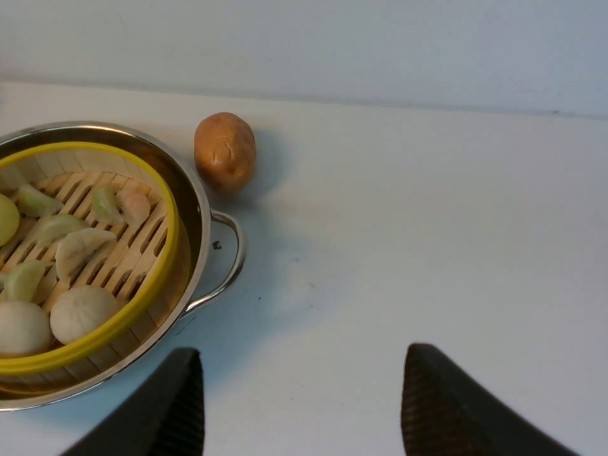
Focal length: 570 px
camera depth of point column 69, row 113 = 65.2cm
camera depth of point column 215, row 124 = 55.9cm
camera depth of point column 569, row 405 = 46.4cm
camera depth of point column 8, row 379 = 42.1cm
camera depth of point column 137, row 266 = 44.6cm
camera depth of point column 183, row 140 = 62.6cm
